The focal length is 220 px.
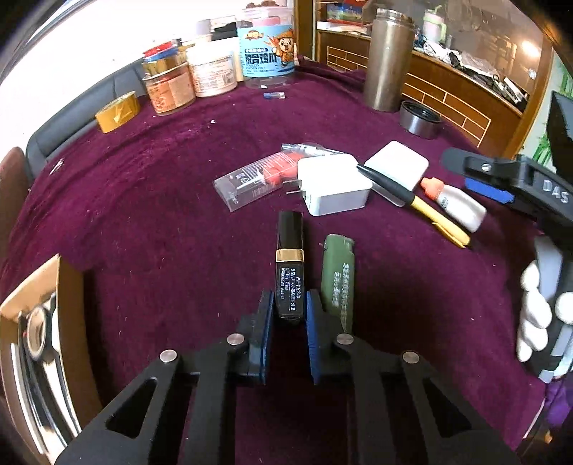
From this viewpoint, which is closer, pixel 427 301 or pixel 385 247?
pixel 427 301

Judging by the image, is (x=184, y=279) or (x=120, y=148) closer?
(x=184, y=279)

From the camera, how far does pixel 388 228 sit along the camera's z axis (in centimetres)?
16.2

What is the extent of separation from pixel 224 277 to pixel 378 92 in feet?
1.089

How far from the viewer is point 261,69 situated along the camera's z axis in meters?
0.287

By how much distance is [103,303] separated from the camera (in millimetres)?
127

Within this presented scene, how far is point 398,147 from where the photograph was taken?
0.584ft

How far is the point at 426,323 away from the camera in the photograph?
0.120 m

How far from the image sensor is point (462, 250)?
14.8cm

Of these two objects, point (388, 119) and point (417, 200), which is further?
point (388, 119)

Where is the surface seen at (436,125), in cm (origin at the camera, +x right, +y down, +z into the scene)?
(21.0, -16.4, 22.5)

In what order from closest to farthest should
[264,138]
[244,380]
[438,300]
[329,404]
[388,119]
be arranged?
[244,380]
[329,404]
[438,300]
[264,138]
[388,119]

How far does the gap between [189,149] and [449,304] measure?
0.975 feet

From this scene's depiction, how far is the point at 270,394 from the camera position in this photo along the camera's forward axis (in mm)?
103

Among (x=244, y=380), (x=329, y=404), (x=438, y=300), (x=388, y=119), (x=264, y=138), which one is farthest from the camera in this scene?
(x=388, y=119)

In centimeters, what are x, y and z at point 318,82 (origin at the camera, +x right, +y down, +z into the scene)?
(5.6, -28.6, 31.8)

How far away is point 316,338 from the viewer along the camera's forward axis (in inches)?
3.05

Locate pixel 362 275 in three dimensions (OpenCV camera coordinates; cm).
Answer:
(5.1, 2.3, 14.2)

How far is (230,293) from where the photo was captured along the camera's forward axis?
13.6cm

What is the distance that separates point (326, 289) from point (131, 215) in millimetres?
189

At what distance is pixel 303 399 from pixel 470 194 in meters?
0.262

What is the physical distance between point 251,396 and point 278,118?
292 millimetres

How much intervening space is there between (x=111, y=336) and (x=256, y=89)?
1.328 ft
